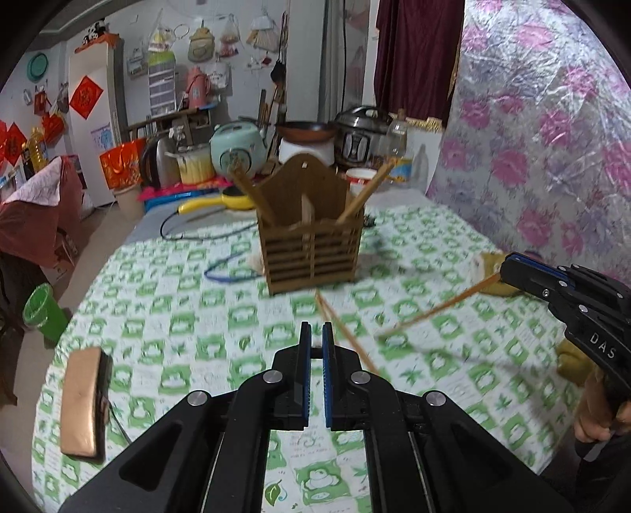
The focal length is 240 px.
Question: Does a leftward nudge carry the green-and-white leaf-patterned cloth at x=176, y=332 away from the centre or toward the centre of the image?
Answer: away from the centre

Question: If you stood in front of the camera looking at it, would the green-and-white leaf-patterned cloth at x=176, y=332 be on your left?
Answer: no

